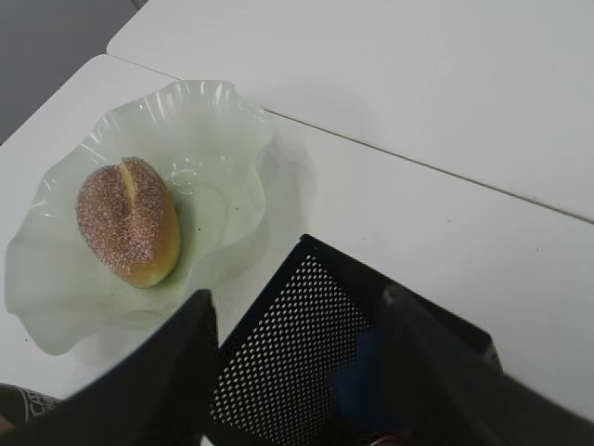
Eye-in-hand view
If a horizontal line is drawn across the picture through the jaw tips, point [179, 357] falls below it.
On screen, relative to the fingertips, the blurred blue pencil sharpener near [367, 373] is lower.
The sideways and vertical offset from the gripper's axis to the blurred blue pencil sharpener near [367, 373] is 0.034 metres to the right and 0.082 metres down.
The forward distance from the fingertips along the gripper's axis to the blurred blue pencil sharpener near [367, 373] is 0.057 metres.
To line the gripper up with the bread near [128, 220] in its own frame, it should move 0.108 metres to the left and 0.062 metres down.
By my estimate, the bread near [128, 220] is 0.305 metres from the camera.
